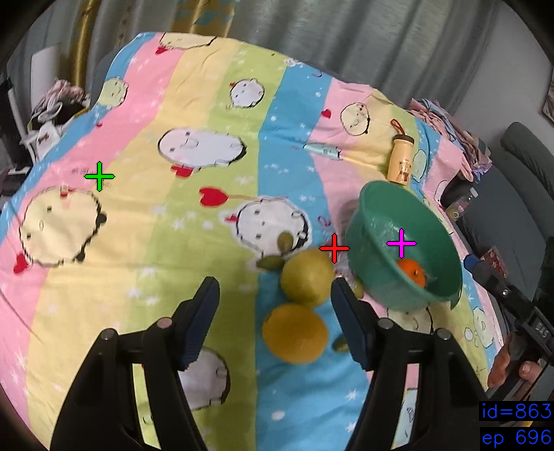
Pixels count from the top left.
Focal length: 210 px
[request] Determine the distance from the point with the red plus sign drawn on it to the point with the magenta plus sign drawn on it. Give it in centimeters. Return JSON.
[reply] {"answer_cm": 17.4}
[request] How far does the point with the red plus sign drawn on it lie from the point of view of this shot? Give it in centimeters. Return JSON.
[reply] {"answer_cm": 25.0}
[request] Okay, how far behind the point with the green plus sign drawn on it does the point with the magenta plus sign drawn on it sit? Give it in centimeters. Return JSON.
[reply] {"answer_cm": 10.6}
